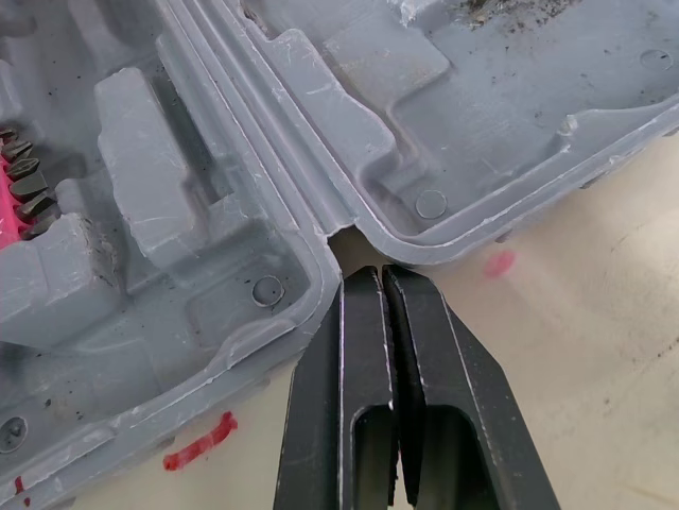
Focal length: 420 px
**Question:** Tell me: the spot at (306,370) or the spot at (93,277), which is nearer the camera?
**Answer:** The spot at (306,370).

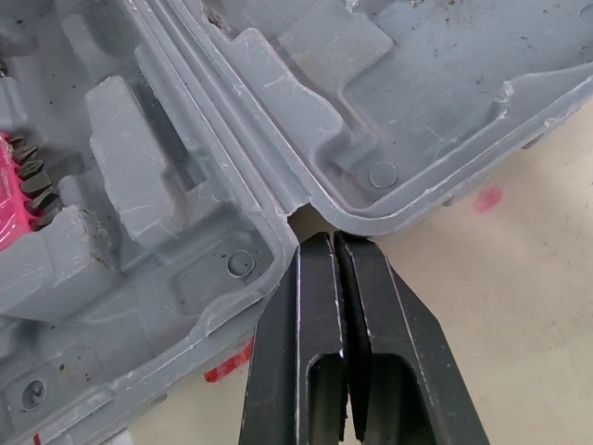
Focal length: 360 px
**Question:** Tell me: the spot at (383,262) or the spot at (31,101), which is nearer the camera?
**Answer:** The spot at (383,262).

